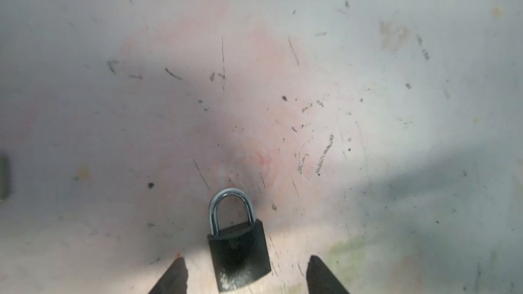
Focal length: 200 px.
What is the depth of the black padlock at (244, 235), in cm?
10.9
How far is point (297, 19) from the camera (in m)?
0.137
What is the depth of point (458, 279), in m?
0.169
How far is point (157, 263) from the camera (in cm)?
11.3
